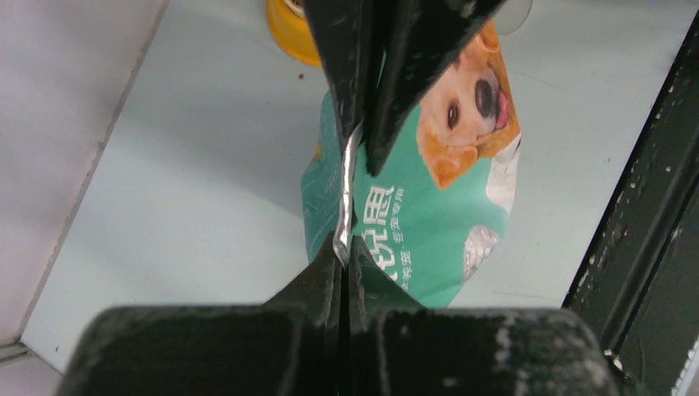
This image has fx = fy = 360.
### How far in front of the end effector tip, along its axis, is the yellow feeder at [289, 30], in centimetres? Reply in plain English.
The fingertips would come level with the yellow feeder at [289, 30] after a forward move of 41.1 centimetres.

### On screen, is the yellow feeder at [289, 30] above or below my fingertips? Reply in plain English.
In the image, the yellow feeder at [289, 30] is above the fingertips.

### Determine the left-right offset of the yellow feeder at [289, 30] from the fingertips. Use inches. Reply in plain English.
The left-right offset of the yellow feeder at [289, 30] with respect to the end effector is 3.2 inches left.

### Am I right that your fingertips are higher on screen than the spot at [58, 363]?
Yes.

